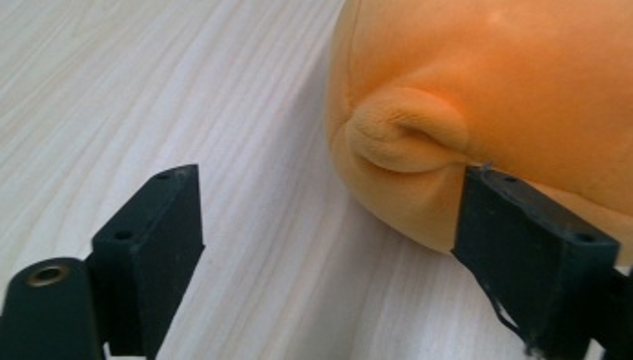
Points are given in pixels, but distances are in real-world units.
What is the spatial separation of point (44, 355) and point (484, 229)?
3.23 inches

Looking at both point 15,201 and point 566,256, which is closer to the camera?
point 566,256

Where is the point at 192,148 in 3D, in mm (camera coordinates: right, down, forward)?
(-60, -15, 187)

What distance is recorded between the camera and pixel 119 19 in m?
0.227

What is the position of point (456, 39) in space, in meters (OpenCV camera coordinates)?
(0.036, -0.036, 0.104)

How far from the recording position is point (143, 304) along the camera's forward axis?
2.62 inches

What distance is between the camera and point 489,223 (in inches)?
3.40

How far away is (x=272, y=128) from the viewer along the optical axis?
0.640 feet

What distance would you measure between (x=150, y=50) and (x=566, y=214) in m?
0.214

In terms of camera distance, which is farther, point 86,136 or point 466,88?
point 86,136

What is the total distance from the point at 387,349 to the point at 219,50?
0.172 meters

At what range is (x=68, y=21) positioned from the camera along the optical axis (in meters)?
0.225

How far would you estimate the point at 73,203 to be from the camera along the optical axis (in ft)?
0.561

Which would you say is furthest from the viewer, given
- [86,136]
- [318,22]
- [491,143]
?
[318,22]

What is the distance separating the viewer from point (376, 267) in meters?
0.165

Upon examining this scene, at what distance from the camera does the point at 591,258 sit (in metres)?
0.067

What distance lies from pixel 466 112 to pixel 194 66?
157mm

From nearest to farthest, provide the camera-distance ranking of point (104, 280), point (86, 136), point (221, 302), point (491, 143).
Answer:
1. point (104, 280)
2. point (491, 143)
3. point (221, 302)
4. point (86, 136)

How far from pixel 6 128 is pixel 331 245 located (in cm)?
17.0

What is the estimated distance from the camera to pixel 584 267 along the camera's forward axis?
0.220 ft

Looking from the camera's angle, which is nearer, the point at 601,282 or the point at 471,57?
the point at 601,282

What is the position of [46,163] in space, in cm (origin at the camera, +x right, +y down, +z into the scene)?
(-12.8, -0.8, 18.0)

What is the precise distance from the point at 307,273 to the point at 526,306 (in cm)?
9.8
